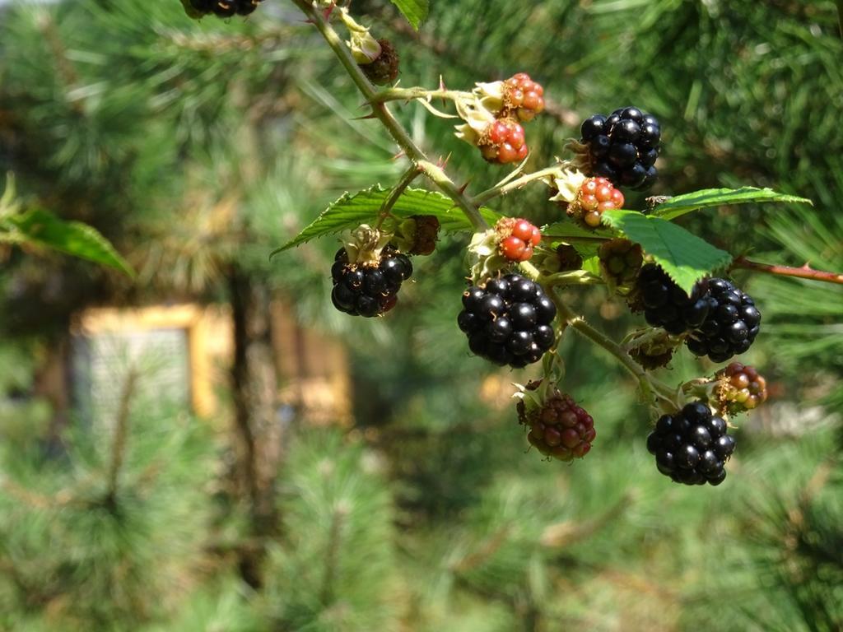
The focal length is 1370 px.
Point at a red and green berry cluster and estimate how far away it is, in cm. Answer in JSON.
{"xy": [558, 427], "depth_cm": 28.3}
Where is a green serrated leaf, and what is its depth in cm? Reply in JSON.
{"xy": [371, 208], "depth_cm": 28.3}
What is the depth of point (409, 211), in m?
0.28
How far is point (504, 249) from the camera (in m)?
0.26
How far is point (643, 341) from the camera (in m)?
0.29
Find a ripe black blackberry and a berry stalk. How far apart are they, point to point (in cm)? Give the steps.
Ripe black blackberry: pixel (508, 320), depth ~ 26.2 cm
Berry stalk: pixel (601, 339), depth ~ 27.2 cm
Offset across the image ~ 1.9 cm
Depth offset = 27.2 - 26.2 = 1.0 cm
Total distance = sqrt(offset across the image**2 + depth offset**2) = sqrt(1.9**2 + 1.0**2) = 2.1 cm
